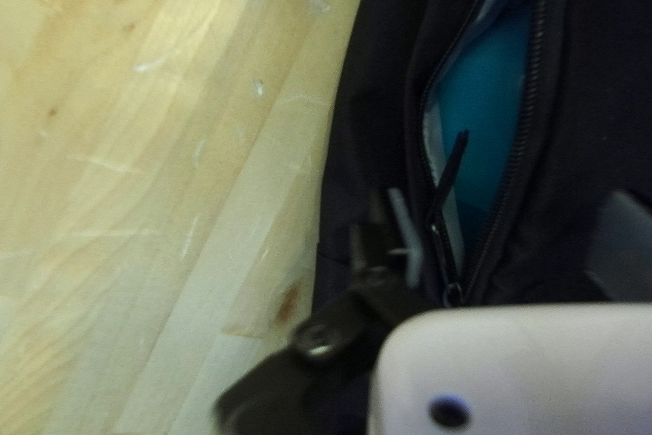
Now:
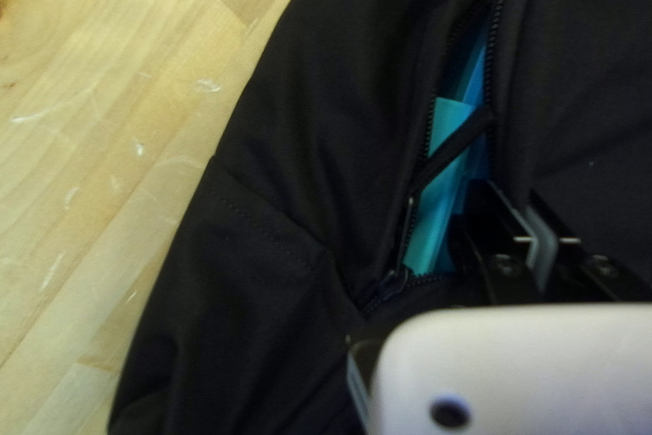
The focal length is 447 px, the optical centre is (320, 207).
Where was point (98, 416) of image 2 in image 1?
hidden
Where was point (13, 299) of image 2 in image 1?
[157, 273]
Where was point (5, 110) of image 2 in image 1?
[128, 57]
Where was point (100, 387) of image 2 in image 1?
[243, 356]
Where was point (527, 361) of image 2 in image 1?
on the gripper
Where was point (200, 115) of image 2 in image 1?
[313, 42]
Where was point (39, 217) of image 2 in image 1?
[172, 178]
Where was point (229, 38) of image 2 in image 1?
out of view
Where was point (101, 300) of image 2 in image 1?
[237, 263]
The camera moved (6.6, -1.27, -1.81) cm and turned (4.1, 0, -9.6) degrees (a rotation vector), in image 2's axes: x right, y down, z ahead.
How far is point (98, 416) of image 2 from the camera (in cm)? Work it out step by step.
Match in image 1: hidden, so can't triangulate
Depth: about 24.6 cm
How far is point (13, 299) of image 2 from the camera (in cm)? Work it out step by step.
Match in image 1: (157, 273)
Lens distortion: small
With the camera's turn undone = (157, 273) rotated by (-4.1, 0, 9.6) degrees = (144, 277)
Shift in x = 144 - 13 = 131 px
Pixels from centre = 144 - 320 = -176 px
Depth = (focal length * move right - pixels from centre * move ahead) / shift = (447 * 6.6 - (-176) * (-1.81)) / 131 = (2950.2 - 318.56) / 131 = 2631.64 / 131 = 20.1 cm
